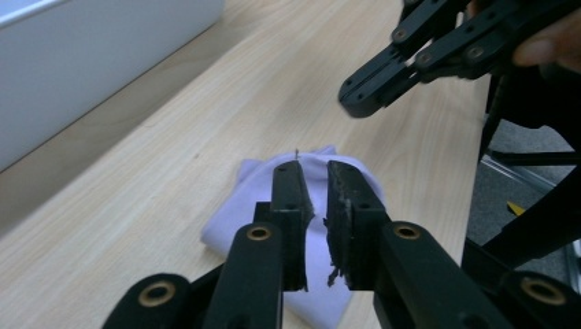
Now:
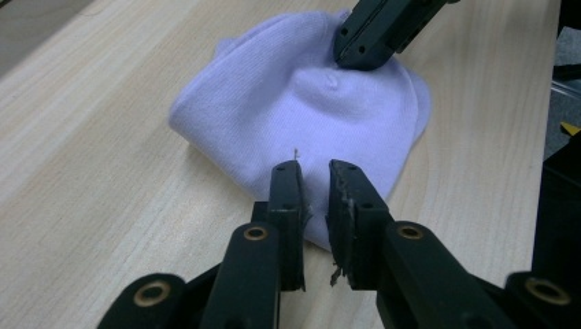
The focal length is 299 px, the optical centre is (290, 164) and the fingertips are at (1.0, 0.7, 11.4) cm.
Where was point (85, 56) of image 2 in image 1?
[143, 160]
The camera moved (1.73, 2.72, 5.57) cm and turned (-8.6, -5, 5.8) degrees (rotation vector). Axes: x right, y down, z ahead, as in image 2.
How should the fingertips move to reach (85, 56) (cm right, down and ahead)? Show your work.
Match in image 1: (143, 160)
Lens distortion: small
Corrected for the turn = (143, 160) rotated by (8.6, 5, -5.8) degrees = (171, 129)
Disparity in x = 171 − 85 = 86 px
Pixels from centre = 171 − 290 = -119 px
Depth = (focal length × move right − pixels from centre × move ahead) / disparity = (299 × 1.73 − (-119) × 5.57) / 86 = (517.27 − (-662.83)) / 86 = 1180.1 / 86 = 13.7 cm
Right of the camera = (x − centre x) × depth / focal length = (85 − 290) × 13.7 / 299 = -9.4 cm
Down from the camera = (y − centre y) × depth / focal length = (56 − 164) × 13.7 / 299 = -4.9 cm
From the fingertips = (right, down, depth) − fingertips = (-9.4, -4.9, 13.7) − (1.0, 0.7, 11.4) = (-10.4, -5.6, 2.3) cm
Between the fingers? no
